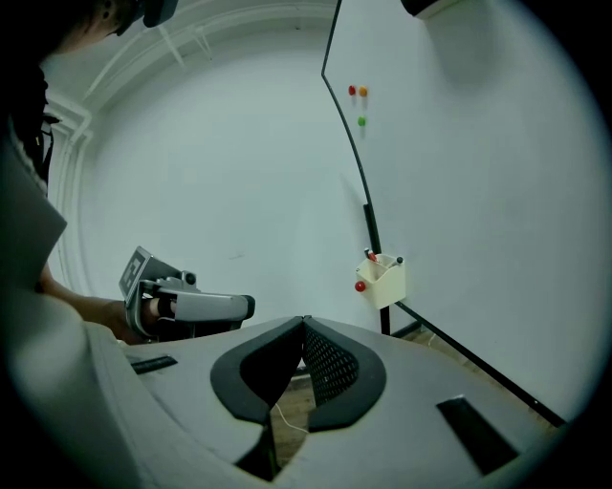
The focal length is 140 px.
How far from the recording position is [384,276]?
0.32 meters

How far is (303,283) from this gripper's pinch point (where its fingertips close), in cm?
78.7

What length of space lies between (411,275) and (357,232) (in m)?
0.60

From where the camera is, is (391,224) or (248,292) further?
(248,292)

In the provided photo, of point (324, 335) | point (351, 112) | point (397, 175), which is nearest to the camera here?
point (324, 335)

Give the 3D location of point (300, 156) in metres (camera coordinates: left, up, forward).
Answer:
(0.038, 0.535, 0.802)

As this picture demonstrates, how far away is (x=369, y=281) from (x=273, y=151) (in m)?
0.87

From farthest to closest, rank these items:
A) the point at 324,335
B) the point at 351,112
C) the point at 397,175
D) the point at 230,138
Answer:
the point at 230,138 > the point at 351,112 > the point at 397,175 > the point at 324,335

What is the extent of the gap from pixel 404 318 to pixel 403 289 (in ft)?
3.58

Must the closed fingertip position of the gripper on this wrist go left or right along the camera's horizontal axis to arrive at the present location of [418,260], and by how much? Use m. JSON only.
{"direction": "right", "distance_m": 0.259}

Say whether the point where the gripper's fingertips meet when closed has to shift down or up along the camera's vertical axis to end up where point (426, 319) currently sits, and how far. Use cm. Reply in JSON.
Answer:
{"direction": "down", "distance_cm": 13.5}

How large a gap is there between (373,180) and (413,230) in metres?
0.19

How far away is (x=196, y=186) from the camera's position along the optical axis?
28.97 inches

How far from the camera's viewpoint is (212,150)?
72.7 cm

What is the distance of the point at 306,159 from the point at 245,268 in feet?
2.48

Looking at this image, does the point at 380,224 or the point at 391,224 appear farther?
the point at 380,224

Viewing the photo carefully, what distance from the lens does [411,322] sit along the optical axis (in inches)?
42.26

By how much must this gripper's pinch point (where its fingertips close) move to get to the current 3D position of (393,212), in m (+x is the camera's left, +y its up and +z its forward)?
(-0.225, 0.132, 0.222)

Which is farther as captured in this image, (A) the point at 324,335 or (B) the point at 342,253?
(B) the point at 342,253

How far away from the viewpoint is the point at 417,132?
7.07 inches

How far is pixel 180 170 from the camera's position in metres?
0.71

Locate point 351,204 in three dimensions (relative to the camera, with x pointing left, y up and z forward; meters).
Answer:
(-0.279, 0.243, 0.867)

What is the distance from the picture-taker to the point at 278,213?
818 mm

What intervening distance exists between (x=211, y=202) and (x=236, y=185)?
185 millimetres

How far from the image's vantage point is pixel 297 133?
0.79m

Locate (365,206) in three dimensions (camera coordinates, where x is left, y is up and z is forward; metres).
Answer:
(-0.190, 0.120, 0.441)

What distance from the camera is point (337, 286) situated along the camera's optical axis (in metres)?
0.90
